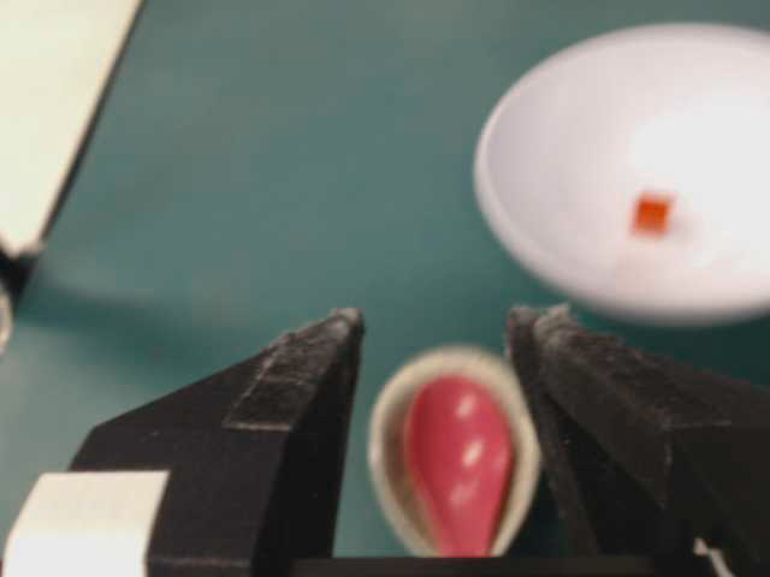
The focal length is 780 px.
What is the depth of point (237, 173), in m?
0.439
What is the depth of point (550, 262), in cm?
28.0
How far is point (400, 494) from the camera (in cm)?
28.7
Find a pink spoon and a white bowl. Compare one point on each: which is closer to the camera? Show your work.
Pink spoon: pixel (458, 447), depth: about 28.8 cm
White bowl: pixel (658, 108), depth: about 36.0 cm
Comparison: 28.8 < 36.0
Answer: pink spoon
